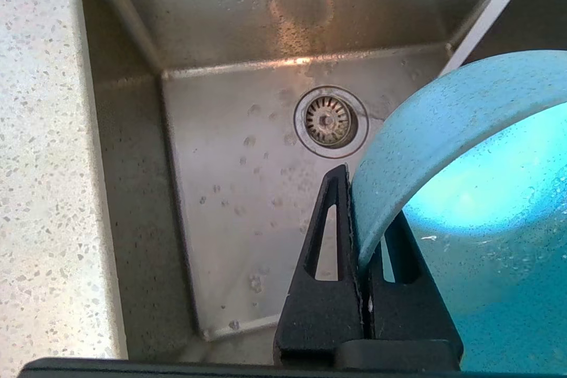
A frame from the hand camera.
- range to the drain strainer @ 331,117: 54cm
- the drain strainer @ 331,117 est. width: 12cm
